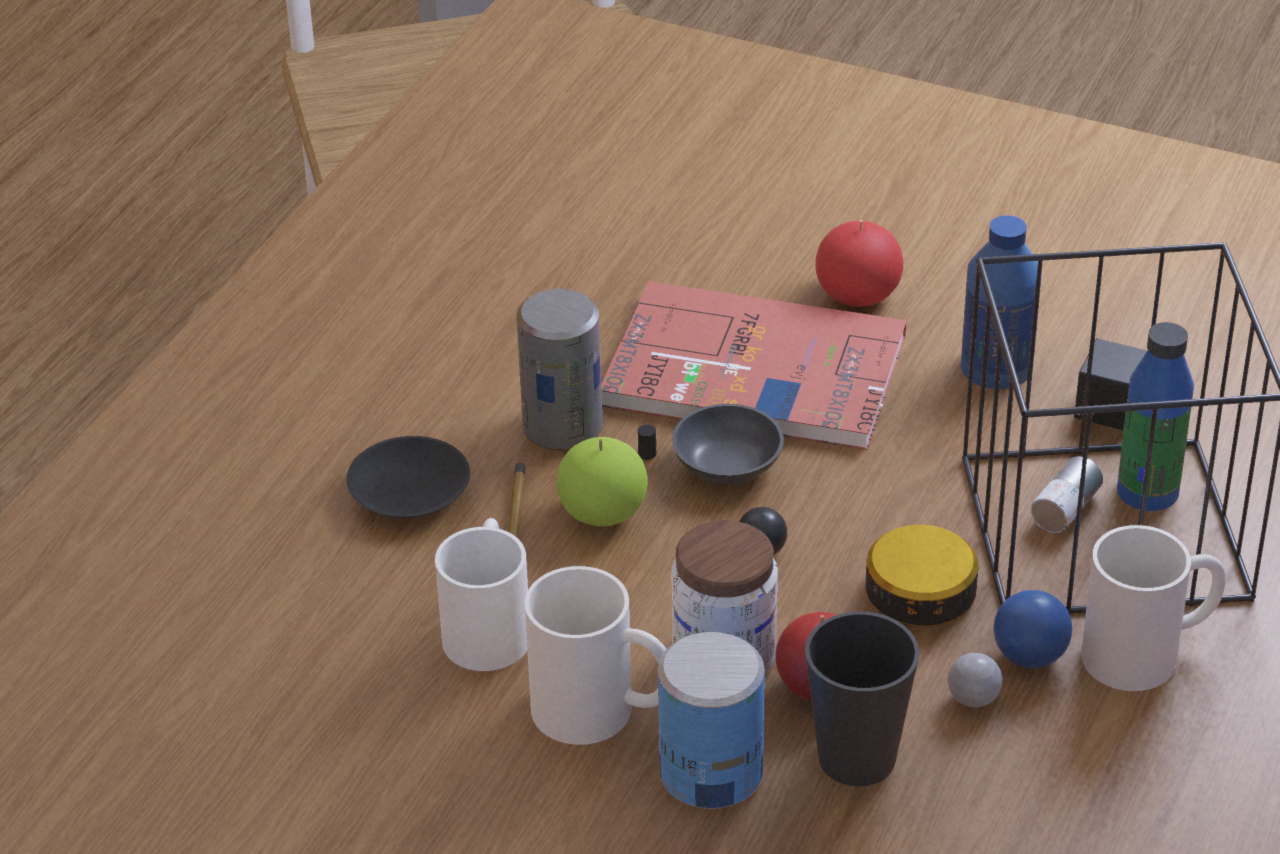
the ball at [974, 680] observed depth: 2.05 m
the spot at [955, 664] observed depth: 2.06 m
the mug at [1141, 606] camera distance: 2.03 m
the spot at [1060, 450] camera distance: 2.29 m
nearer item, the cap at [647, 442] vs the cup at [860, 693]: the cup
the spot at [891, 373] depth value: 2.38 m
